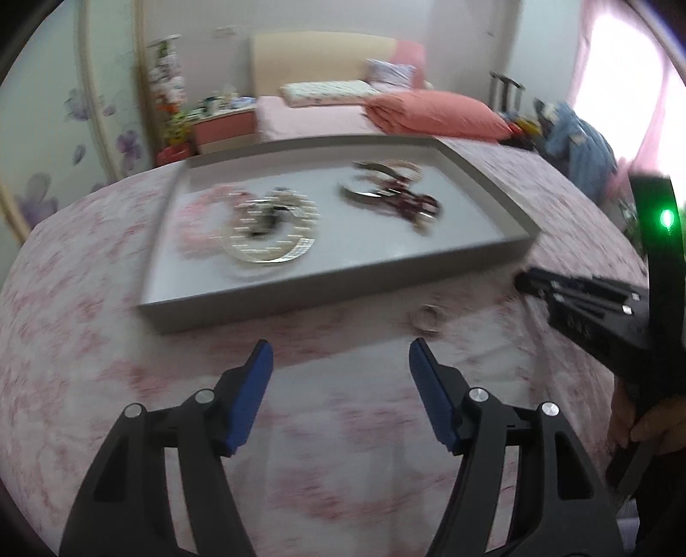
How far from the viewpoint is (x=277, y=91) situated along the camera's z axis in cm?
162.8

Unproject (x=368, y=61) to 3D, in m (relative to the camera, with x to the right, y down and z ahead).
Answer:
(0.216, -1.787, 1.605)

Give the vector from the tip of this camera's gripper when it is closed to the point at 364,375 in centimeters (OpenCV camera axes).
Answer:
(1.3, 1.9, 1.2)

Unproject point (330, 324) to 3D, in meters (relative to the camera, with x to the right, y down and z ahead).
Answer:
(-0.007, 0.028, 0.163)

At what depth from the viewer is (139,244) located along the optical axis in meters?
0.200

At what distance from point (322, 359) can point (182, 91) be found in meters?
2.189

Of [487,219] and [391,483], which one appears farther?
[487,219]

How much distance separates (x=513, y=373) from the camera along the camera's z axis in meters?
0.142

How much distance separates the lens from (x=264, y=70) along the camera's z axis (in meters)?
1.463

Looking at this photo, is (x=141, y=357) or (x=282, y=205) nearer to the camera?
(x=141, y=357)

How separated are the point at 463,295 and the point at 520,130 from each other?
2.370 meters

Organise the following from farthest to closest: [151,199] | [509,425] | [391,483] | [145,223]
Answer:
[151,199] > [145,223] > [391,483] > [509,425]

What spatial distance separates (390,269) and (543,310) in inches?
5.84

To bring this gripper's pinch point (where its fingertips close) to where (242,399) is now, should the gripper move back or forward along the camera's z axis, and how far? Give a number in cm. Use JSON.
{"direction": "back", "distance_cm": 5.3}

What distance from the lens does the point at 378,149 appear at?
0.994 feet

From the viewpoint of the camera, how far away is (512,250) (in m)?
0.191

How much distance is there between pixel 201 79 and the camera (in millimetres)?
1370

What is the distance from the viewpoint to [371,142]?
0.297m

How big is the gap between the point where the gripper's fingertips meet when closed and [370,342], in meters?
0.031

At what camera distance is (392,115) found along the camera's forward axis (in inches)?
43.71

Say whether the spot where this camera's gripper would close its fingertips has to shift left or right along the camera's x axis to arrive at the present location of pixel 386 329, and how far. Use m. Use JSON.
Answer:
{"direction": "right", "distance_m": 0.028}

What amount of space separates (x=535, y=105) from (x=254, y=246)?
2.404 meters

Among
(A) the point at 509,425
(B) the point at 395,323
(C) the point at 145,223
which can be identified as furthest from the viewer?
(C) the point at 145,223

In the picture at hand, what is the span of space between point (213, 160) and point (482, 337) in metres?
0.316

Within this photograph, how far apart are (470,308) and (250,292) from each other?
0.489 ft

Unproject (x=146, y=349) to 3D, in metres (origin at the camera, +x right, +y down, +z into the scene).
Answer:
(-0.133, 0.047, 0.138)
